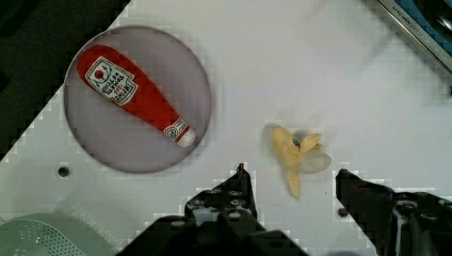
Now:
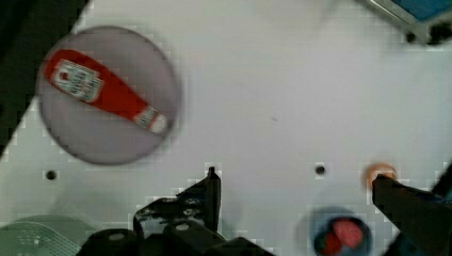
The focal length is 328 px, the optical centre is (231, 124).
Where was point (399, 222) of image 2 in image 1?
on the gripper
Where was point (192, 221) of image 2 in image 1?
on the gripper
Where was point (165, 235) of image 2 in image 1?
on the gripper
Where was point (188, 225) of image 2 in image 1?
on the gripper
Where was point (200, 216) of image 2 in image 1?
on the gripper
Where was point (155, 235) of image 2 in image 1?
on the gripper
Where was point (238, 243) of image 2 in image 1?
on the gripper
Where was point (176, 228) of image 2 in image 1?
on the gripper
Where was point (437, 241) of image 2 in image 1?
on the gripper
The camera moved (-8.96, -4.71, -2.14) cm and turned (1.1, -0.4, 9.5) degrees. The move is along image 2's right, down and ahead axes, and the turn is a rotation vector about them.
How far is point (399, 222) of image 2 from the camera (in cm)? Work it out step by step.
In image 1: it moves with the camera, so can't triangulate
Depth ≈ 14.7 cm
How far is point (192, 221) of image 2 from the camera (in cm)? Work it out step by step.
In image 1: it moves with the camera, so can't triangulate
Depth ≈ 10.5 cm
